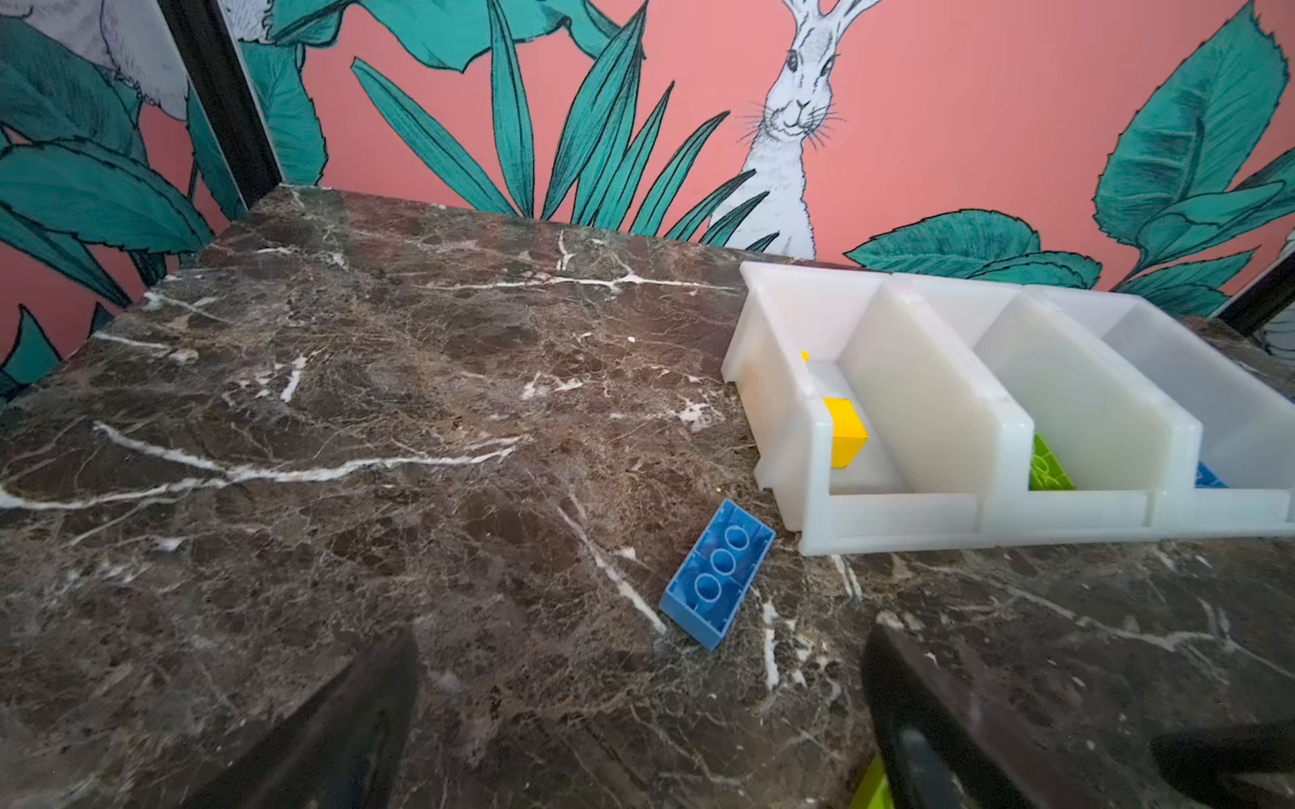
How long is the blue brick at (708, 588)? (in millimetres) 68 mm
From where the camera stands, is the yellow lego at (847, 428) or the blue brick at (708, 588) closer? The blue brick
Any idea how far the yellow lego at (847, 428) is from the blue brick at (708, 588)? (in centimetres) 13.8 cm
